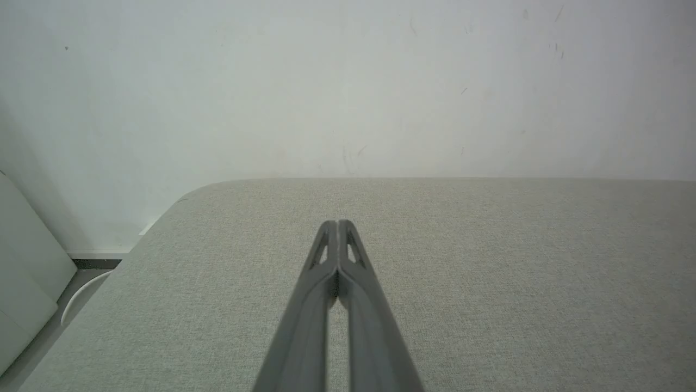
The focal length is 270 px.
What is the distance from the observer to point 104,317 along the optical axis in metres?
0.25

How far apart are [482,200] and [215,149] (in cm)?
56.2

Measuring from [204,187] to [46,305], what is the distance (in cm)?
63.4

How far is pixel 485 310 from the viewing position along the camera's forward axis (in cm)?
23.2

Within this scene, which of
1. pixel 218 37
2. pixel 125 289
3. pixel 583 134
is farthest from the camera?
pixel 583 134

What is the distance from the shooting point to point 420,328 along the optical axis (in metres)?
0.22

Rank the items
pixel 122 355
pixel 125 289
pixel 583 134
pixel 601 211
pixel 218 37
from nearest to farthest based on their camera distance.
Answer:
pixel 122 355
pixel 125 289
pixel 601 211
pixel 218 37
pixel 583 134

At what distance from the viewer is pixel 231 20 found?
1.550 ft

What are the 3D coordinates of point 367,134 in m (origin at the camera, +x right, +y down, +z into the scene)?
(0.051, -0.122, 0.603)

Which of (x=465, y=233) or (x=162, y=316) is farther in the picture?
(x=465, y=233)

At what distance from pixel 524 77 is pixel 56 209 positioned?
3.939 feet

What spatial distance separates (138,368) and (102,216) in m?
0.73

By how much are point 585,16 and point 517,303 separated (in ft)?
1.86

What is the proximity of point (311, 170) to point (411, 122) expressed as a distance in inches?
10.03

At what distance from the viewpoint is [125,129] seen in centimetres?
58.7

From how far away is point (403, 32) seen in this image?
486 millimetres

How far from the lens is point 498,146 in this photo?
2.055 ft

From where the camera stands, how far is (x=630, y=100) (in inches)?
22.28

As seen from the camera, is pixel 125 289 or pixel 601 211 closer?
pixel 125 289

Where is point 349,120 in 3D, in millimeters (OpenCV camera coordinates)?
(11, -149, 583)

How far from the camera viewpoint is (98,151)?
0.61 meters

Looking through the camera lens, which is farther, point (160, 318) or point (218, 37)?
point (218, 37)

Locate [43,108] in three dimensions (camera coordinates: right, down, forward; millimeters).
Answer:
(-651, -176, 548)
